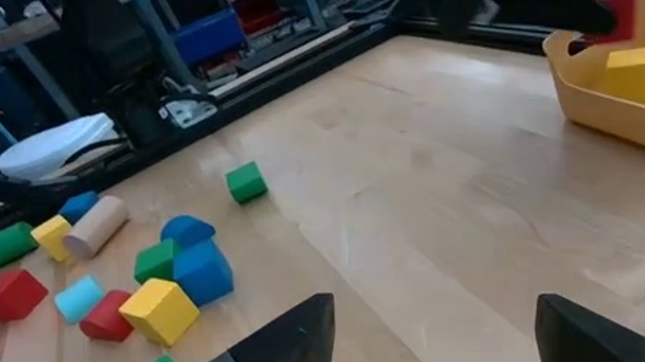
Q: Which half of a non-mirrored copy of this photo contains the red block located at (15, 293), right or left?
A: left
Q: Working left-to-right across the frame, which of the red block located at (15, 293) and the green cube located at (246, 179) gets handled last, the red block located at (15, 293) or the green cube located at (246, 179)?
A: the green cube
